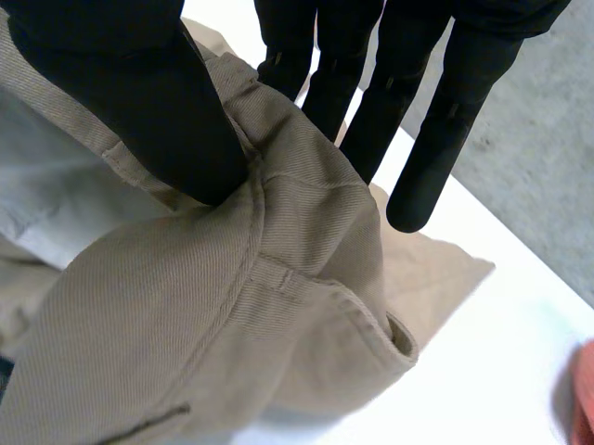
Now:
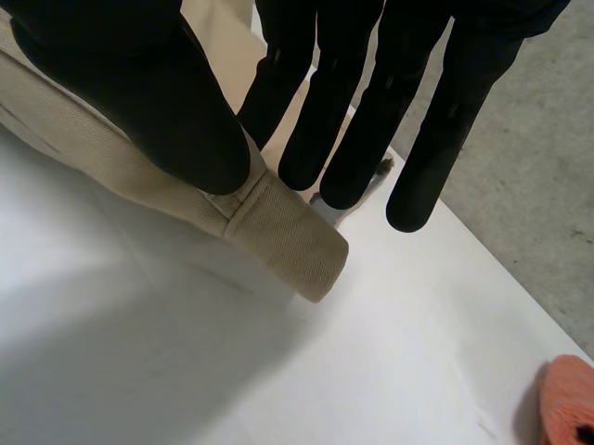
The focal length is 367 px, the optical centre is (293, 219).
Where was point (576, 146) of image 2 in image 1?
out of view
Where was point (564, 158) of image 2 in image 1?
[591, 147]
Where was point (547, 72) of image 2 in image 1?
[572, 65]
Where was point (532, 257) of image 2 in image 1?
[561, 242]
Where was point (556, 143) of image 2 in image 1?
[583, 133]
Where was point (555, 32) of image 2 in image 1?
[580, 25]
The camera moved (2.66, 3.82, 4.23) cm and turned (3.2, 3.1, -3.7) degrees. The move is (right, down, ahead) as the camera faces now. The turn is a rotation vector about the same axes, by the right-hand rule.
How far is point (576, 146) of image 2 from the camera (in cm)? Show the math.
Same point in image 1: out of view, so can't triangulate
Depth ≈ 49.2 cm
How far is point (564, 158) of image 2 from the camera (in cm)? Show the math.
Same point in image 1: (591, 147)
Lens distortion: small
Corrected for the turn = (591, 147) rotated by (-3.2, -3.1, 3.7) degrees = (560, 188)
Parallax in y = 188 − 158 = 30 px
Pixels from centre = 188 − 219 = -31 px
Depth = (focal length × move down − pixels from centre × move ahead) / parallax = (367 × 3.82 − (-31) × 4.23) / 30 = (1401.94 − (-131.13)) / 30 = 1533.07 / 30 = 51.1 cm
